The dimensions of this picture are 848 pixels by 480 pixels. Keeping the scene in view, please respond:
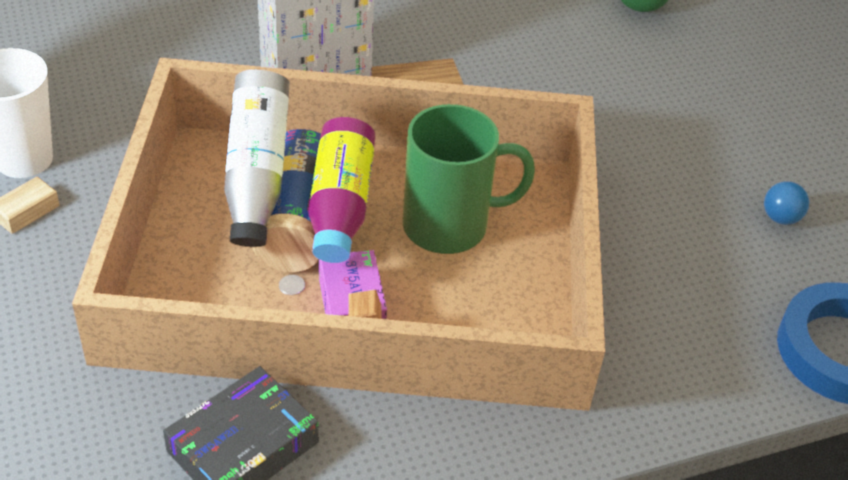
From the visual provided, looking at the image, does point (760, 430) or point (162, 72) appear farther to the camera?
point (162, 72)

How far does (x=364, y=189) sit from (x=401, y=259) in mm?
89

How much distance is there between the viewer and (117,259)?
3.182 ft

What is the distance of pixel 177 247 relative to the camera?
40.98 inches

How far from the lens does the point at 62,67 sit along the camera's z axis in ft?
3.952

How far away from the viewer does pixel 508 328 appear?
39.37 inches

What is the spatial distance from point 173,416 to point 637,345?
381 millimetres

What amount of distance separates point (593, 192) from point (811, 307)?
20.6 cm

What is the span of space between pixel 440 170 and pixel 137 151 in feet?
0.850

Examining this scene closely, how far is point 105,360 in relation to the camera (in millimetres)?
946

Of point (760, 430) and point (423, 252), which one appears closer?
point (760, 430)

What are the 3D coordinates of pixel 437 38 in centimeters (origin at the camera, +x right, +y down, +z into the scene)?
(1.4, -21.4, 127.4)

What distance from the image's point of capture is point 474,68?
48.92 inches

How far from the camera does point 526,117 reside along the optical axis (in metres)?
1.111

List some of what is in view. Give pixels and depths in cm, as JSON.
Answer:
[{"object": "mug", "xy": [455, 188], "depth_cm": 99.7}, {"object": "block", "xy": [365, 304], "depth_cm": 93.5}]

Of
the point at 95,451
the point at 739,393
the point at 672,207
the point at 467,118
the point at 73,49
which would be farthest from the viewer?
the point at 73,49

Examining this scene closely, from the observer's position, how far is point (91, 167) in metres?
1.108

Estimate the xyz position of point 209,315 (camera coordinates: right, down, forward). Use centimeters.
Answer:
(-16.1, 5.6, 89.8)
